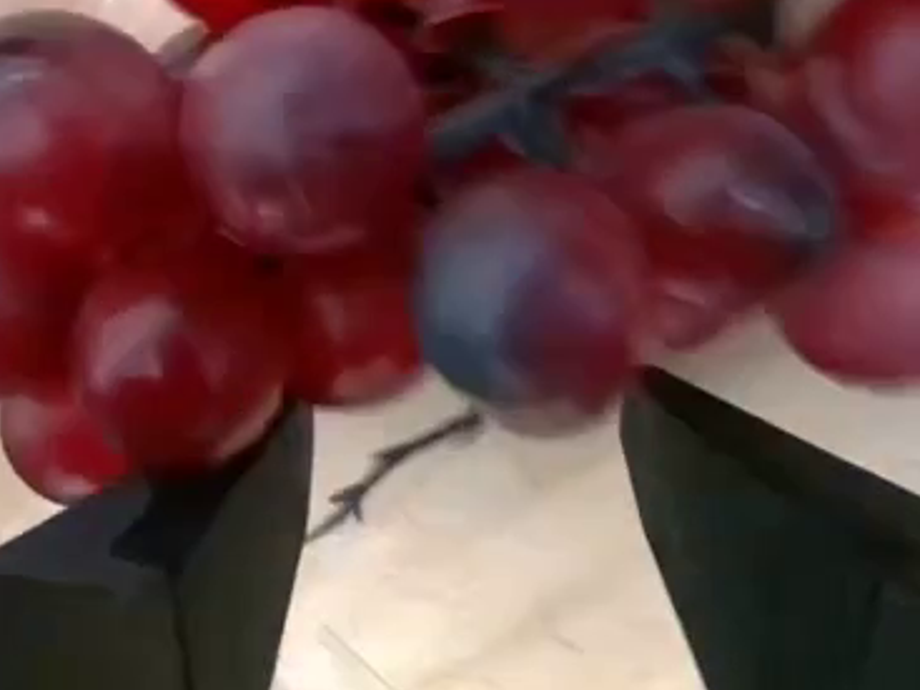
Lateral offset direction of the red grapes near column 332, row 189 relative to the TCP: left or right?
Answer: left
